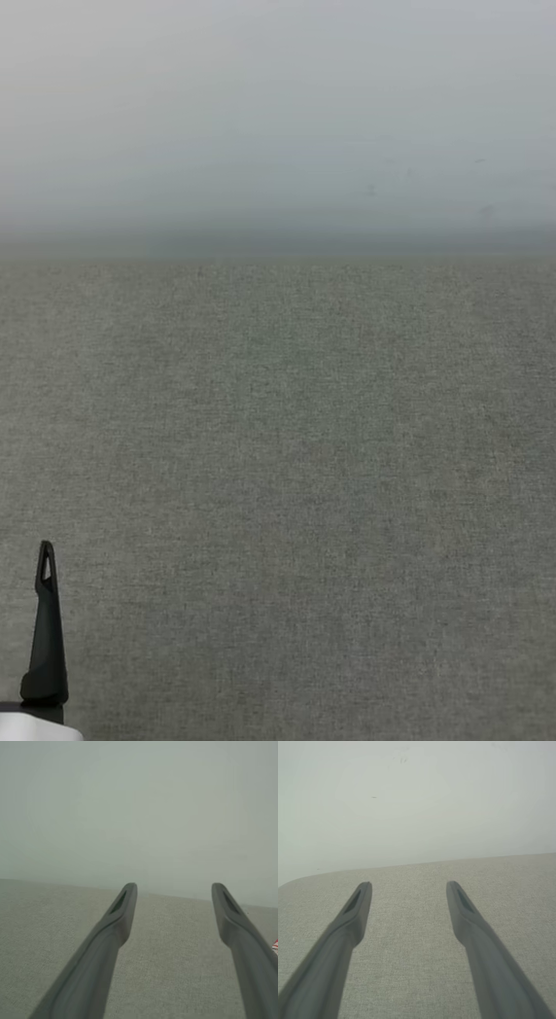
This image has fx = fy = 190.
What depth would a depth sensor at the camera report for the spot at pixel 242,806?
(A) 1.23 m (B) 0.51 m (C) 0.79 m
B
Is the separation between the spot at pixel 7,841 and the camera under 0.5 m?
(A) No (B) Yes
A
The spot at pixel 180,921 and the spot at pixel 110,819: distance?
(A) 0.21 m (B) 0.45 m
B
